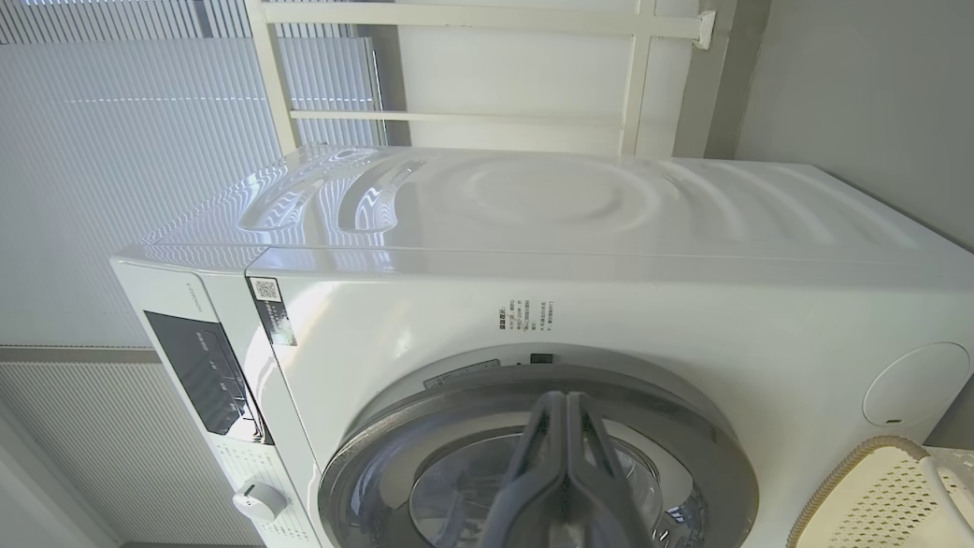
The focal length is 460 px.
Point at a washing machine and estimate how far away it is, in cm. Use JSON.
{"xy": [400, 286], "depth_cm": 34.8}
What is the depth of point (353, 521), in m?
0.440
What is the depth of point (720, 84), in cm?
82.7
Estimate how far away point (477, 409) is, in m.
0.359
